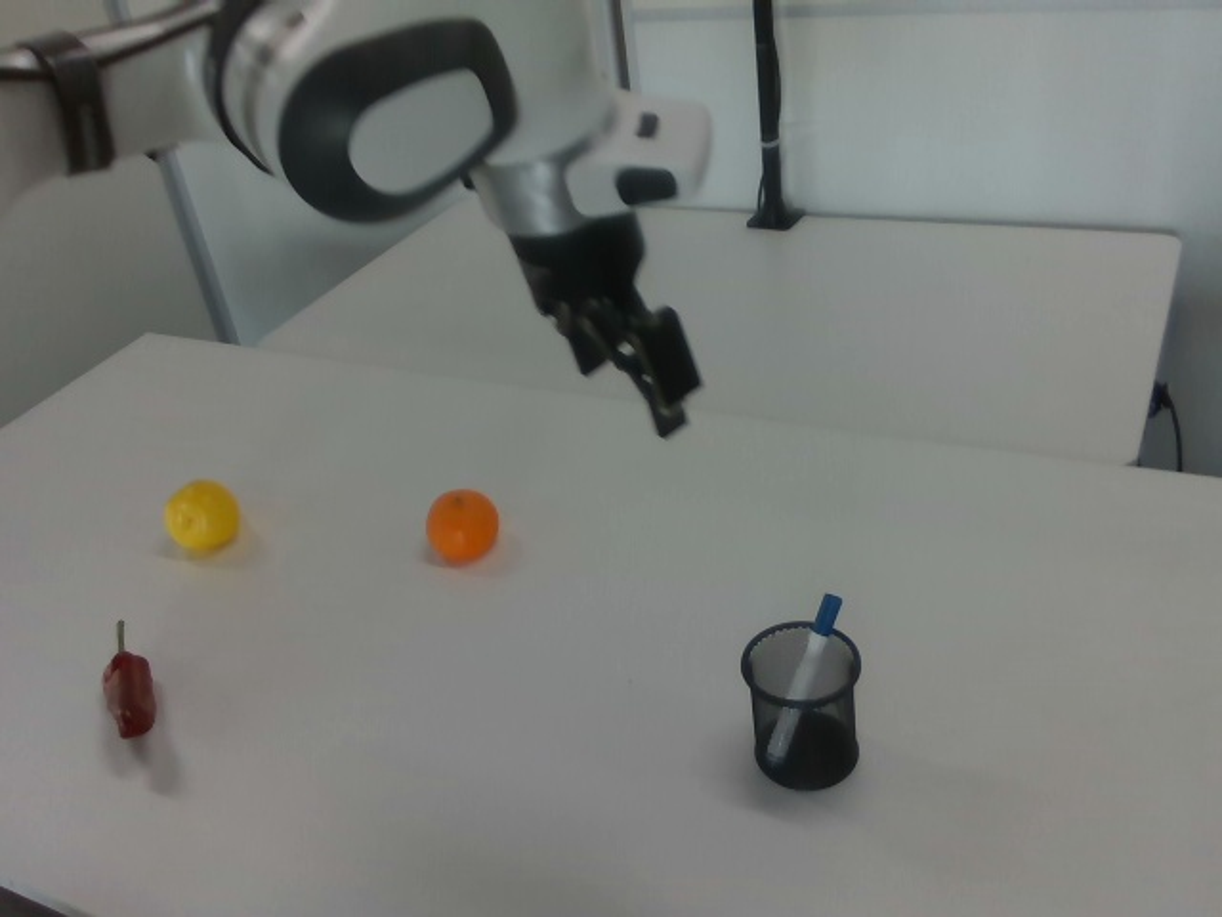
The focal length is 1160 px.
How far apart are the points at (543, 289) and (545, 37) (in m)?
0.154
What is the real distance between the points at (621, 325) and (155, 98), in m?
0.271
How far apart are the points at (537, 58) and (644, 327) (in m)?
0.164
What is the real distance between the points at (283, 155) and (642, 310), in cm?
22.8
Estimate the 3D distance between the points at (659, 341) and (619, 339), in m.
0.040
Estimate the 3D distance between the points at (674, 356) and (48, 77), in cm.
34.4
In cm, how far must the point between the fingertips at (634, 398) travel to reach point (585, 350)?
4.8
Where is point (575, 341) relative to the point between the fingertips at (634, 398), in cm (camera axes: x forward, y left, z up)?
0.3, 3.9, 3.8
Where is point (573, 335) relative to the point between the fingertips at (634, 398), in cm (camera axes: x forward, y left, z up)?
0.1, 4.0, 4.2
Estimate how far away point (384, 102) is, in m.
0.504
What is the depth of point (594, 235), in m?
0.631
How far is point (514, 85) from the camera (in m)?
0.552
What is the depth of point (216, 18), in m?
0.563
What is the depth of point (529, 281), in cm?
66.5
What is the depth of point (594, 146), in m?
0.591
